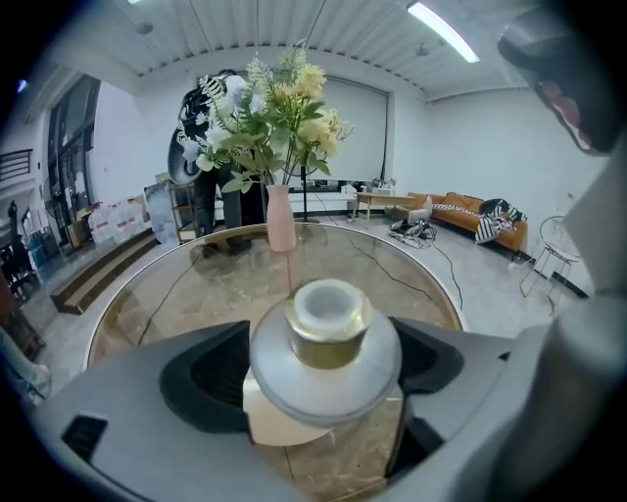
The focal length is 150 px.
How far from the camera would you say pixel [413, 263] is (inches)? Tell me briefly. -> Pixel [413, 263] is at a depth of 10.8 inches.
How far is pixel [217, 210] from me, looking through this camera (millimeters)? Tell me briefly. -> The range from the camera to pixel [217, 210] is 1991 millimeters.
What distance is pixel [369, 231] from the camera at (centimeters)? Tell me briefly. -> From the lens, pixel [369, 231] is about 183.0 centimeters away.
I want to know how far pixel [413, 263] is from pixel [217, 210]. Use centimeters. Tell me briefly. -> Pixel [217, 210] lies at a distance from pixel [413, 263] of about 251.7 centimeters.
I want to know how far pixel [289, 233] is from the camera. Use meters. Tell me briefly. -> Relative to the camera, pixel [289, 233] sits at a depth of 0.306 meters.
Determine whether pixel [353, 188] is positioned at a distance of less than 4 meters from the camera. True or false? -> true
